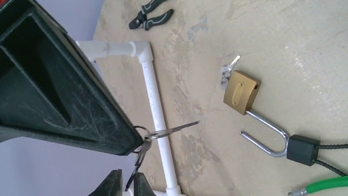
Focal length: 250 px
(1) How far is the black block seen at (303,149) displaced sideways from the gripper fingers (cm)? Number only. Positive means right.
Solution: 21.4
(2) is the brass padlock seen at (242,92) more right than the gripper fingers
Solution: Yes
(3) Distance from the jaw tips to the black block seen at (303,149) along the approach axis (cm)? Number only.
Solution: 11.8
(4) Robot, how far forward along the gripper's pointing direction is the brass padlock seen at (242,92) from your fingertips (cm)? Number only.
Solution: 22.4
